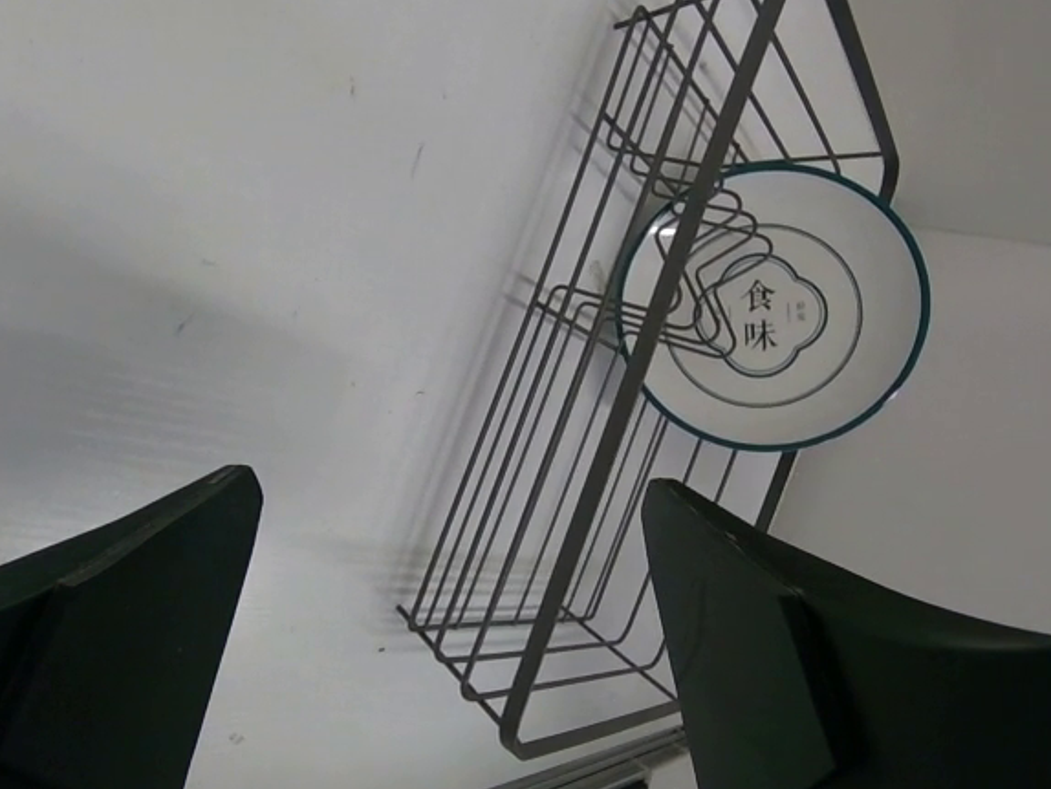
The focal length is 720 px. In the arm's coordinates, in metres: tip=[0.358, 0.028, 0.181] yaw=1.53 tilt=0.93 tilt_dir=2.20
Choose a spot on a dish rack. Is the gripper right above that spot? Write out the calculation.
Dish rack: at (735, 86)
Spot straight below the gripper: (120, 335)
Offset right in the picture: about 0.234 m
Offset up in the picture: about 0.090 m
Picture right, in the arm's axes = (cos(yaw), sin(yaw)) = (cos(1.53), sin(1.53)) = (0.041, 0.999)
Picture up, in the arm's axes = (-sin(yaw), cos(yaw)) = (-0.999, 0.041)
Move = offset right * picture right + offset up * picture up = 0.234 * (0.041, 0.999) + 0.090 * (-0.999, 0.041) = (-0.080, 0.237) m
Goal = tip + move = (0.358, 0.028) + (-0.080, 0.237) = (0.278, 0.265) m
Distance to move = sqrt((-0.080)^2 + 0.237^2) = 0.250 m
Lined up (within 0.02 m)? 0.250 >= 0.02, so no
